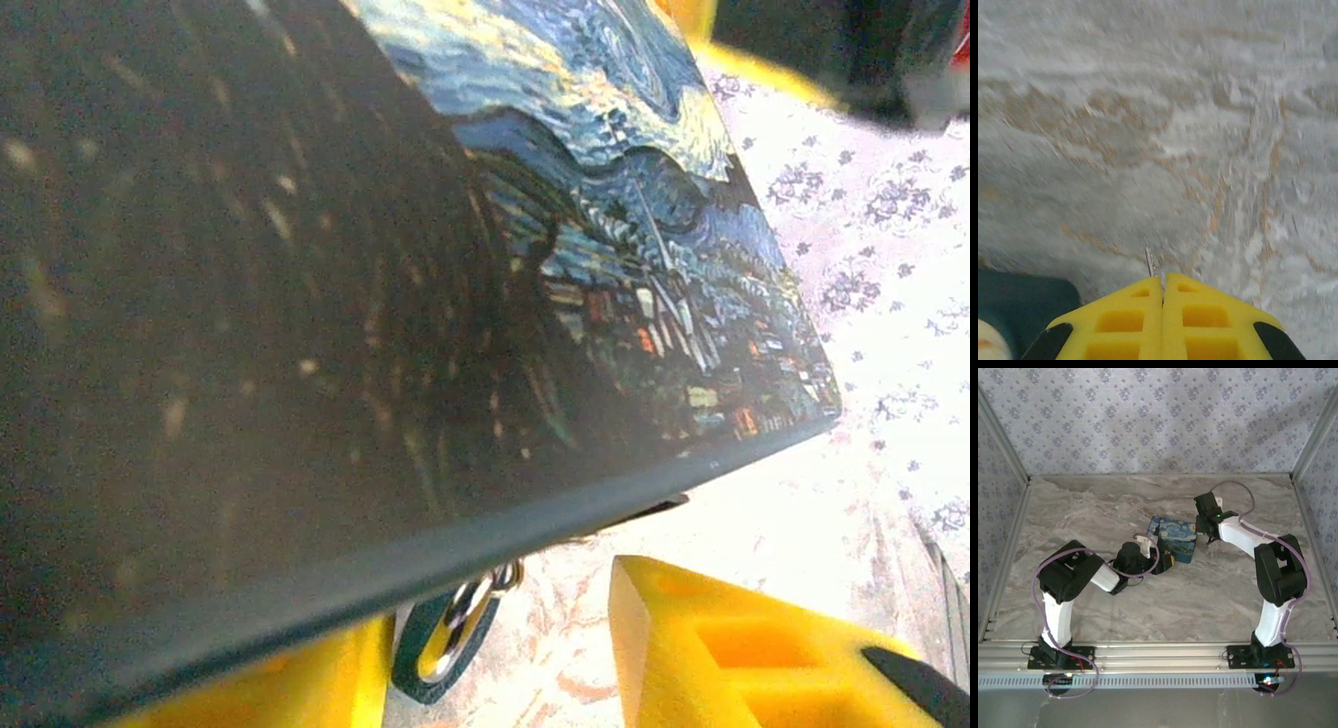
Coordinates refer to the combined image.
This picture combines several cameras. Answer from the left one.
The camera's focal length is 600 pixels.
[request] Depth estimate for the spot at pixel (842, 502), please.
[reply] 37.1 cm
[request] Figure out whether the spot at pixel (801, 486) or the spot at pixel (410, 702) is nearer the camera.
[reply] the spot at pixel (410, 702)
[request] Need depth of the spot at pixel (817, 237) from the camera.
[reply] 54.7 cm
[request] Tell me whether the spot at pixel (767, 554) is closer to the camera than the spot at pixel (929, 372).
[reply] yep
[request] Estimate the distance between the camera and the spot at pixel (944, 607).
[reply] 47.1 cm
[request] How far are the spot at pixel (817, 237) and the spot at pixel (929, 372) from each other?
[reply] 15.3 cm
